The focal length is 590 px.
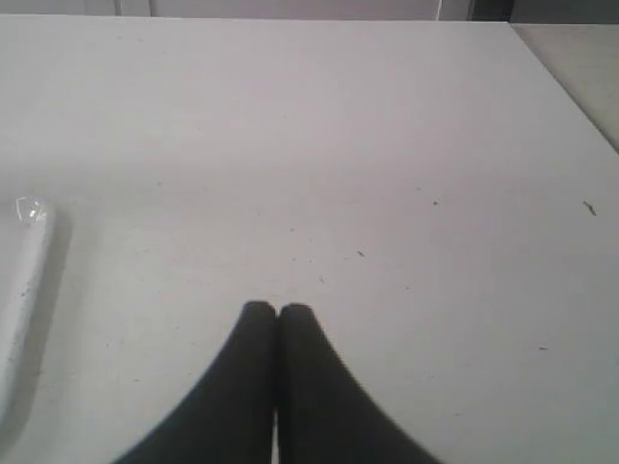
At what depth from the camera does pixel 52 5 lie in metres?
0.91

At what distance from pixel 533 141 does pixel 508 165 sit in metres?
0.05

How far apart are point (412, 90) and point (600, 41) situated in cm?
26.4

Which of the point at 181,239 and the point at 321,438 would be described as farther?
the point at 181,239

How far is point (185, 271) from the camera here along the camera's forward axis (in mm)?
359

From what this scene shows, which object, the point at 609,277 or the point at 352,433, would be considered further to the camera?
the point at 609,277

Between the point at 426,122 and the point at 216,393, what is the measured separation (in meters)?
0.46

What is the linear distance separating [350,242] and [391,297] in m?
0.05

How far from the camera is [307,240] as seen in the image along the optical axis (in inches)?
15.22

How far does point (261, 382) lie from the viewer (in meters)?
0.09

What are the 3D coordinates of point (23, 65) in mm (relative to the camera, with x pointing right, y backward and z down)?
(-280, -563, -163)

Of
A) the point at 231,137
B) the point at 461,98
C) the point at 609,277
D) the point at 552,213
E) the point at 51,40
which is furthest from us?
the point at 51,40

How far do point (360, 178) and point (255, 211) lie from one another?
87 millimetres

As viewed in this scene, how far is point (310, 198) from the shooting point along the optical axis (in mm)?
421

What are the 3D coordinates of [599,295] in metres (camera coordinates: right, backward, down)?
(0.169, -0.365, 0.037)

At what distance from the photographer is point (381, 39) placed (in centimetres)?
65.0

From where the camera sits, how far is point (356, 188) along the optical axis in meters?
0.43

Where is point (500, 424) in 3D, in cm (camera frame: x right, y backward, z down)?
(8.9, -29.4, 9.0)

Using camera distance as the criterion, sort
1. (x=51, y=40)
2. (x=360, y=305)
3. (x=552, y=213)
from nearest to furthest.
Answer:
(x=360, y=305), (x=552, y=213), (x=51, y=40)

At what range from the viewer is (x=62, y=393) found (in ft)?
0.96

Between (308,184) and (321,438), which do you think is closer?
(321,438)

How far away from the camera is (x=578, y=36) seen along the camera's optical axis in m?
0.68

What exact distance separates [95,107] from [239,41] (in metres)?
0.19
